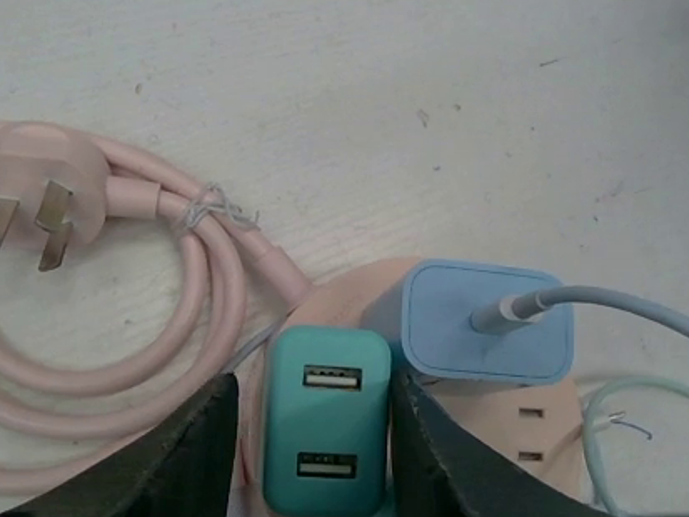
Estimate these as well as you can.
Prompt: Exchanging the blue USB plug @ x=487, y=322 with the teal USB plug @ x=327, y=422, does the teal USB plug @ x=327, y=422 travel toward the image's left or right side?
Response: right

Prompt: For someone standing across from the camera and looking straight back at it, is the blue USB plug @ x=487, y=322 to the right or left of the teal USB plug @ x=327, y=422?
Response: left

